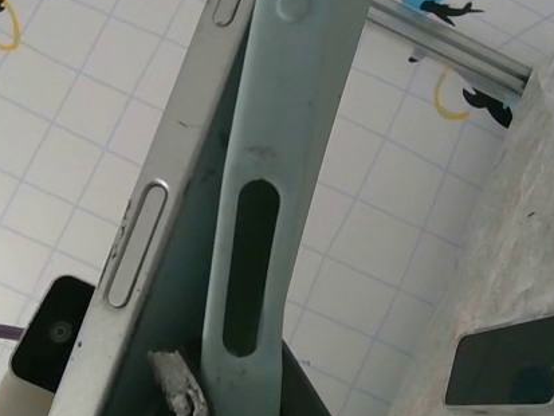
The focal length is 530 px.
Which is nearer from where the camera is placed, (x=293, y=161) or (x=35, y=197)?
(x=293, y=161)

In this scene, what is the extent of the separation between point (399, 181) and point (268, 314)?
665 millimetres

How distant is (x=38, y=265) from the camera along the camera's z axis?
63.7 centimetres

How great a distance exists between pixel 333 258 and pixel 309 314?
0.079 metres

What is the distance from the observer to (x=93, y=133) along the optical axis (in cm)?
65.5

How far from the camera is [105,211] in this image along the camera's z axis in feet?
2.144

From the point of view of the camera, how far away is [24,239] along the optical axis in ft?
2.087

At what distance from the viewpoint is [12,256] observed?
2.075 ft

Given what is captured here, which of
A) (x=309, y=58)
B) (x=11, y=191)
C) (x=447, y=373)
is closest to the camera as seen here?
(x=309, y=58)

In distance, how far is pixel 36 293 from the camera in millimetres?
635

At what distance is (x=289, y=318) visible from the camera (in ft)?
2.252

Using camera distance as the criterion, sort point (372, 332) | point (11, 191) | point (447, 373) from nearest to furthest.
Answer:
1. point (447, 373)
2. point (11, 191)
3. point (372, 332)

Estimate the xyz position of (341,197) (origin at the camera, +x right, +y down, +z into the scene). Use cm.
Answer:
(8.3, -1.4, 70.3)

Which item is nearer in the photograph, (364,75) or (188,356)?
(188,356)

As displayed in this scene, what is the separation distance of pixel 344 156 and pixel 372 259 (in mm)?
140

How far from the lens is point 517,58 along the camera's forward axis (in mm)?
707

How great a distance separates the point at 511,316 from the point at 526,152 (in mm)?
201

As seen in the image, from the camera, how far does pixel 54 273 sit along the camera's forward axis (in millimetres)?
640

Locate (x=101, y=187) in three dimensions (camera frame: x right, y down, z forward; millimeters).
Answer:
(-225, -26, 654)

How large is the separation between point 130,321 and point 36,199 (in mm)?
627

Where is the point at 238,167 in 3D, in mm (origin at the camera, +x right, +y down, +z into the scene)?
(-5, -6, 72)

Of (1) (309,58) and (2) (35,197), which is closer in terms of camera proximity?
(1) (309,58)

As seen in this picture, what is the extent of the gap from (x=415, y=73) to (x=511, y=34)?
4.88 inches
